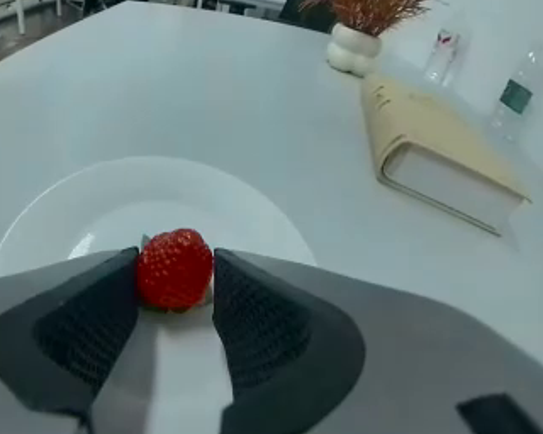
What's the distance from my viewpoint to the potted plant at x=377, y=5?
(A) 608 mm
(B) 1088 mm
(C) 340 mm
C
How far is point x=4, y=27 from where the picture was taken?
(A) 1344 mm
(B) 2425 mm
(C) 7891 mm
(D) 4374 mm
A
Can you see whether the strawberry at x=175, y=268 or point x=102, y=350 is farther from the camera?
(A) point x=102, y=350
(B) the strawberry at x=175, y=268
B
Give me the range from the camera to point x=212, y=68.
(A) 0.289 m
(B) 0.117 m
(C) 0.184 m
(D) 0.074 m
A
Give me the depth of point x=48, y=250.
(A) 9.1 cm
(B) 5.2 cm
A
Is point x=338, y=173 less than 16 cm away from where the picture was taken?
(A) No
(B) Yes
A
